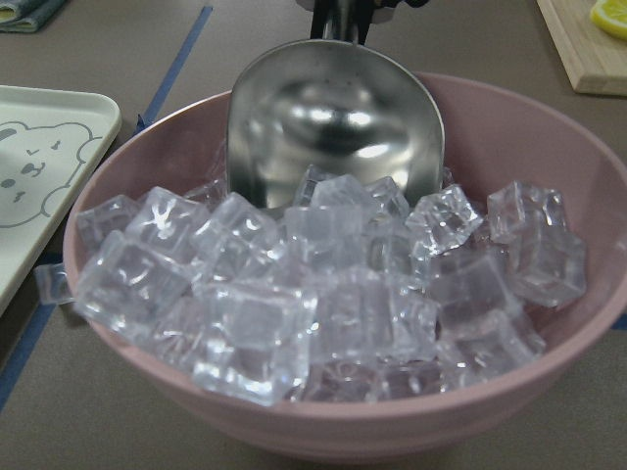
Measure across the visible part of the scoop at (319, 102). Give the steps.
Real size ≈ 9.6 cm
Edges: (231, 106), (432, 99)
Size in the image = √((432 − 231)² + (106 − 99)²) = 201 px
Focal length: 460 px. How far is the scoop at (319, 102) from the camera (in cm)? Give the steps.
Distance = focal length × real size / size in the image = 460 × 9.6 / 201 = 22.0 cm
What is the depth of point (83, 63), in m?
0.403
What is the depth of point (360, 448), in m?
0.132
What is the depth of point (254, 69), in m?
0.215
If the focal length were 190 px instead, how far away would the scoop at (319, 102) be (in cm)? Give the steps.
Distance = focal length × real size / size in the image = 190 × 9.6 / 201 = 9.1 cm
